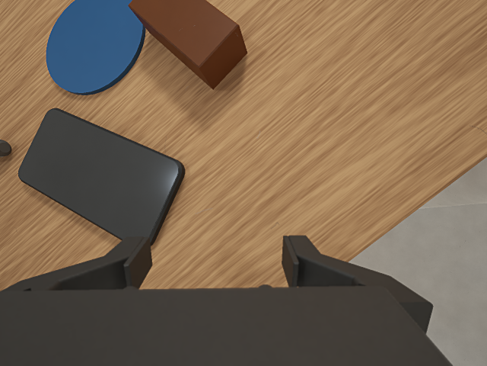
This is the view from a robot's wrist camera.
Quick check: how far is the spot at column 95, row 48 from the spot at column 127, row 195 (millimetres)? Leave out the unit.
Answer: 138
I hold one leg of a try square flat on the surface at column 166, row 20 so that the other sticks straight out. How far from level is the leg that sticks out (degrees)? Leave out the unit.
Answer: 90
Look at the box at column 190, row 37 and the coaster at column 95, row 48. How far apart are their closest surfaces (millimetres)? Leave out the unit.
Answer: 5
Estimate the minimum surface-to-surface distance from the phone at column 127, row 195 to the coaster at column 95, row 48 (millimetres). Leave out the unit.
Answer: 17
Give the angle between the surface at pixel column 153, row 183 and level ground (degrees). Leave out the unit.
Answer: 0
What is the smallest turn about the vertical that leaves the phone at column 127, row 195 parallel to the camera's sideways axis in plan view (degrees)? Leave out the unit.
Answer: 24
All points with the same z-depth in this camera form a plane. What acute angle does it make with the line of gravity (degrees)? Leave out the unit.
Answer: 74
